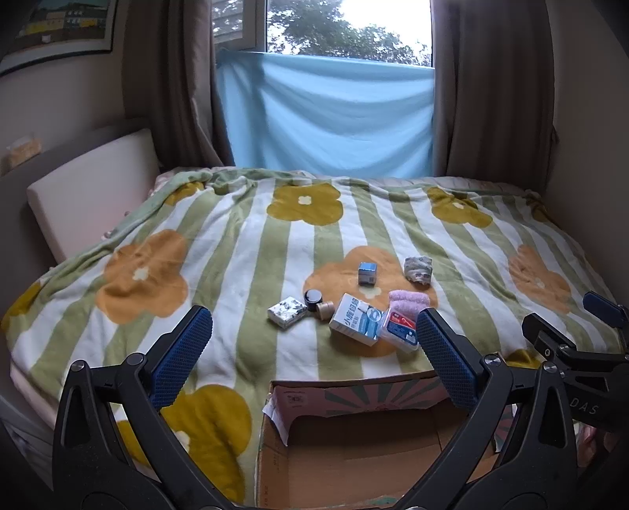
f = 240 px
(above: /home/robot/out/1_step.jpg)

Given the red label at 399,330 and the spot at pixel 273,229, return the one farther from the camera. The spot at pixel 273,229.
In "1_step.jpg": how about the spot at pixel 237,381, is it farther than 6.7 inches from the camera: Yes.
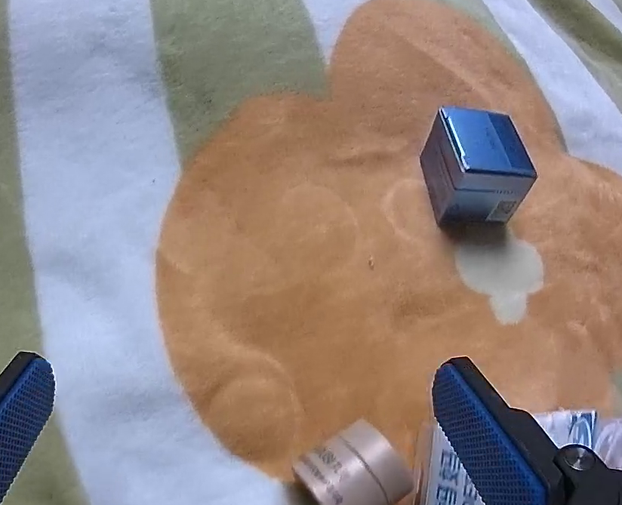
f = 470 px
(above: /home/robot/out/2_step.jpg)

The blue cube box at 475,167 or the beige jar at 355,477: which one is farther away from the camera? The blue cube box.
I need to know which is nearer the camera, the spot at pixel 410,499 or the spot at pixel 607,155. The spot at pixel 410,499.
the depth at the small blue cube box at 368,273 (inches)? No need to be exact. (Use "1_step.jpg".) 20 inches.
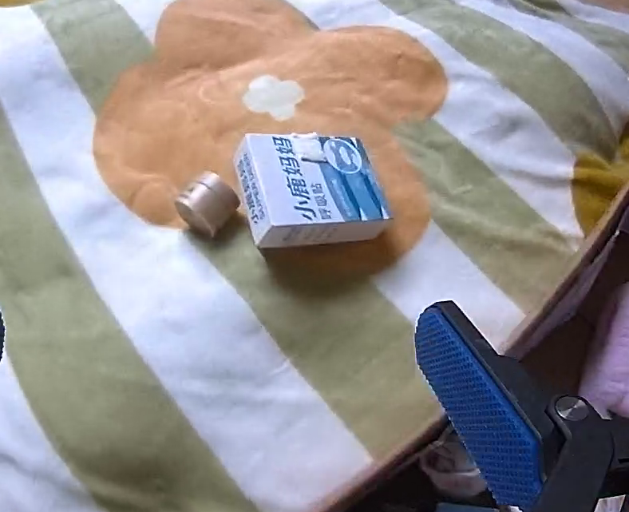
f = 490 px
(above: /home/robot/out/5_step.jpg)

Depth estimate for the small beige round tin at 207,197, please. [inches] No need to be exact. 11 inches.
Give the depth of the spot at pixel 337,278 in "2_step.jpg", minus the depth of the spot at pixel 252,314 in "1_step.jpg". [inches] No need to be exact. -10 inches.
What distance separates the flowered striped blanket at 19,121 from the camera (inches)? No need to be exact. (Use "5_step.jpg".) 13 inches.
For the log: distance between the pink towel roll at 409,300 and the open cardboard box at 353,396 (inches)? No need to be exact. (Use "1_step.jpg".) 9 inches.
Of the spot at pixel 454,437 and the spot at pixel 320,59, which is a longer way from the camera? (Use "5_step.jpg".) The spot at pixel 320,59.
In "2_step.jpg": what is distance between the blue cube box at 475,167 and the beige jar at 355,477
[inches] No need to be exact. 5 inches.
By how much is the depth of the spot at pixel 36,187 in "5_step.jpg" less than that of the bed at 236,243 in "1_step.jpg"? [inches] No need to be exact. 11 inches.
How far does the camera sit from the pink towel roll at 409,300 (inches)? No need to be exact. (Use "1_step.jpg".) 16 inches.
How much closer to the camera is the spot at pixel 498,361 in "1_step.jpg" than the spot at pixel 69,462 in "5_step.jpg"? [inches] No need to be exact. 7 inches.
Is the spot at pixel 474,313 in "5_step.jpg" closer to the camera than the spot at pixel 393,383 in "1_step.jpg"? No.
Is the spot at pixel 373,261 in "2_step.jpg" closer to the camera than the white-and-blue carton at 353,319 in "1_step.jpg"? Yes.
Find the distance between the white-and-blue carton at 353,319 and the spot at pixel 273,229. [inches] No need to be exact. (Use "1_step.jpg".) 14 inches.
